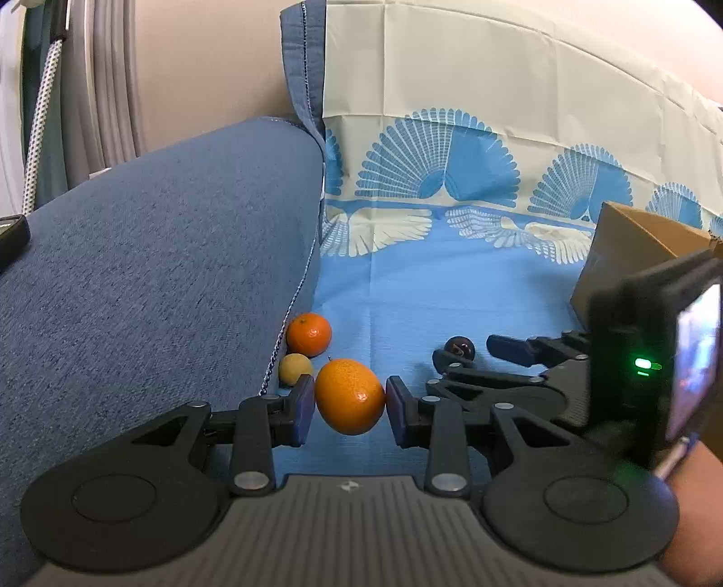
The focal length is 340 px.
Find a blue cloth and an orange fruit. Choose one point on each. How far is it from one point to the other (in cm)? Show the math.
Blue cloth: pixel (152, 288), depth ≈ 11.3 cm
Orange fruit: pixel (350, 394), depth ≈ 13.6 cm
Gap across the image ≈ 8.7 cm
Depth gap = 13.6 − 11.3 = 2.3 cm
Straight-line distance = √(gap across the image² + depth gap²) = √(8.7² + 2.3²) = 9.0 cm
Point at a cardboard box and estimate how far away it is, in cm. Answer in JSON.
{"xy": [631, 241], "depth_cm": 23.5}
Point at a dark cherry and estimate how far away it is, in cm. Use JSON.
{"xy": [457, 345], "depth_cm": 26.6}
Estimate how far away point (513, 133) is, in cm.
46.2
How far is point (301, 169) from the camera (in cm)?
34.7
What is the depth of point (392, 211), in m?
0.524
